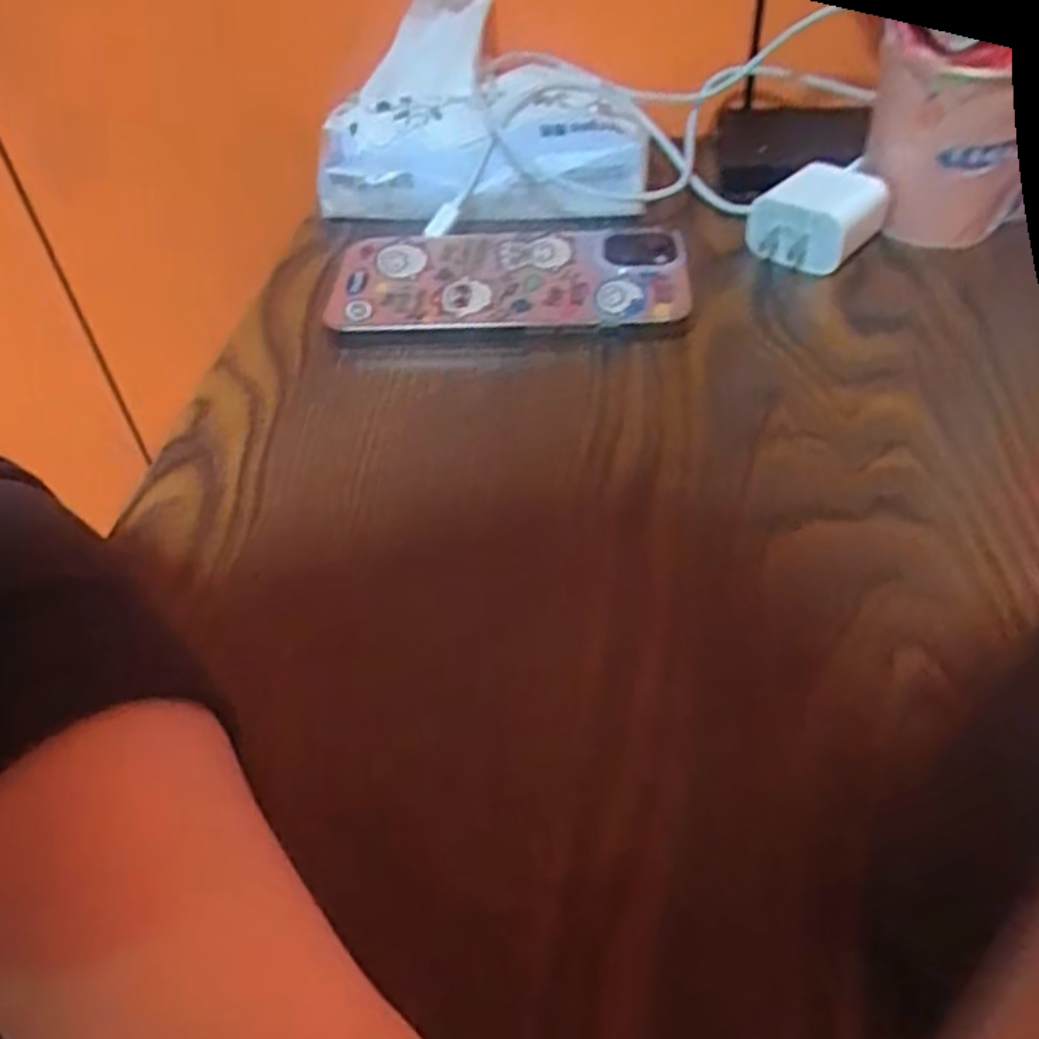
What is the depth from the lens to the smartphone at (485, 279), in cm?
34.7
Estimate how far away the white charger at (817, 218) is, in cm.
35.4
